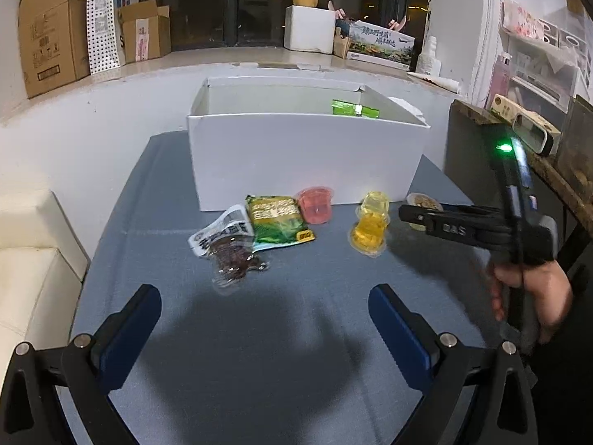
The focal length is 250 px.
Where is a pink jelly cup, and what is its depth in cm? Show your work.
Position in the image: (316, 204)
Edge pixels: (314, 186), (314, 224)
Size in the image = 224 − 186 = 38 px
True size ≈ 4.4 cm
Distance from the camera = focal length × true size ÷ size in the image = 250 × 4.4 ÷ 38 = 28.9 cm
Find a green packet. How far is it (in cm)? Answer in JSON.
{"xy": [355, 107], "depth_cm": 37.1}
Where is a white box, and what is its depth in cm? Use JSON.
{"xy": [304, 157], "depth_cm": 26.5}
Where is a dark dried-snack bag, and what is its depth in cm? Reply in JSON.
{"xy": [226, 247], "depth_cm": 24.1}
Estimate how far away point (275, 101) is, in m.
0.41
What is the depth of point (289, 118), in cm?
23.3
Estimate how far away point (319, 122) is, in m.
0.24
